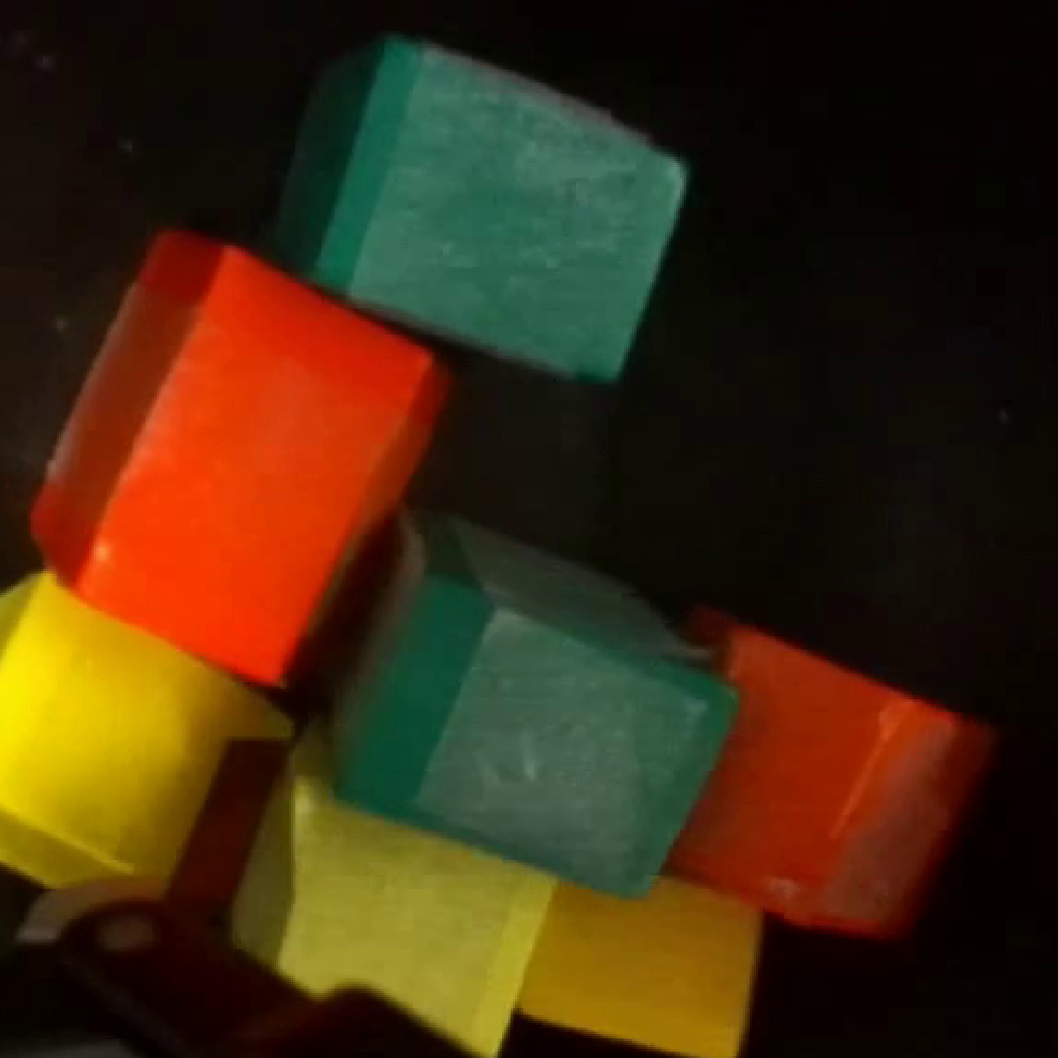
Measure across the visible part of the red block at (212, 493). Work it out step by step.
Physical size ≈ 4.0 cm
Opposite edges: (140, 631), (319, 293)
Size in pixels = √((319 - 140)² + (631 - 293)²) = 382 px
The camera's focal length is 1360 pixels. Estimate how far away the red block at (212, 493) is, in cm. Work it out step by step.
Depth = focal length · physical size / size in pixels = 1360 · 4.0 / 382 = 14.2 cm
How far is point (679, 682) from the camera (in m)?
0.14
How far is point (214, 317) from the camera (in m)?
0.14
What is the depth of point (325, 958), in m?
0.15
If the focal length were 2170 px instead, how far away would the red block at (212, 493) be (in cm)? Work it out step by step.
Depth = focal length · physical size / size in pixels = 2170 · 4.0 / 382 = 22.7 cm
